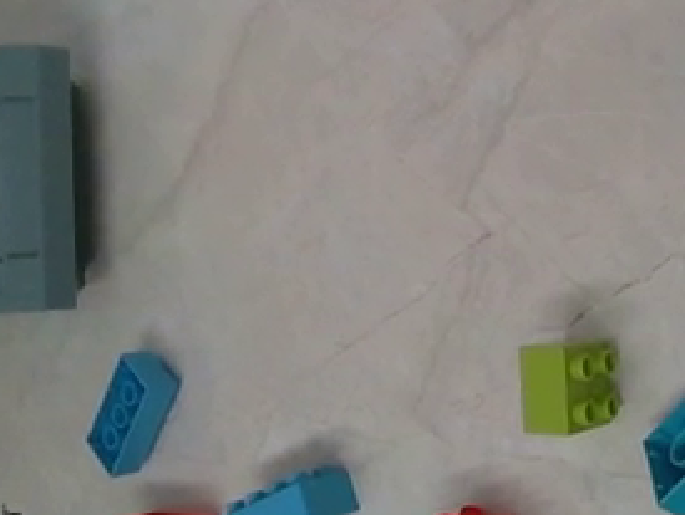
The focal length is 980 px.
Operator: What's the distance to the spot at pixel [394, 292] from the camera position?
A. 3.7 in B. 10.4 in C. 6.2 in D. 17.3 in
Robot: D. 17.3 in
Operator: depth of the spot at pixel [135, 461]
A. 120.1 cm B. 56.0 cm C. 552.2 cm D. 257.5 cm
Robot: B. 56.0 cm
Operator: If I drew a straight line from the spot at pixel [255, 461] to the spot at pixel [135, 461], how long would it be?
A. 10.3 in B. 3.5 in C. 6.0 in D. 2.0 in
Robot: B. 3.5 in
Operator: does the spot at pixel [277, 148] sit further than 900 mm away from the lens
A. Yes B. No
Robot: B. No
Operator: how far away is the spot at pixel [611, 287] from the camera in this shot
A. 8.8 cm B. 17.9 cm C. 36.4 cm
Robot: C. 36.4 cm
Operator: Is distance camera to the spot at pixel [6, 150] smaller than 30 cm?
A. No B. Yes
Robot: A. No
